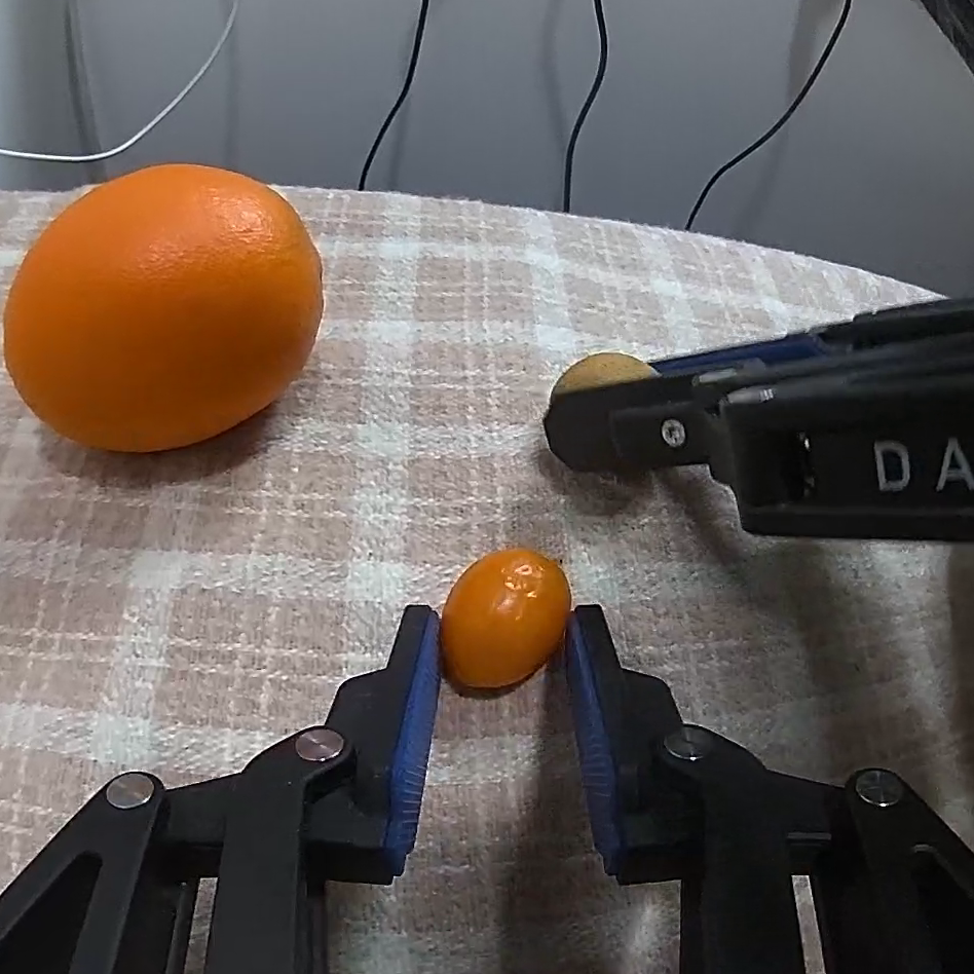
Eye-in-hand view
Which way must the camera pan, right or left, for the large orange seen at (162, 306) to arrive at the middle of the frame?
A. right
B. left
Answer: B
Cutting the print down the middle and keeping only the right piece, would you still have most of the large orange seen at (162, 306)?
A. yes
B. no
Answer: B
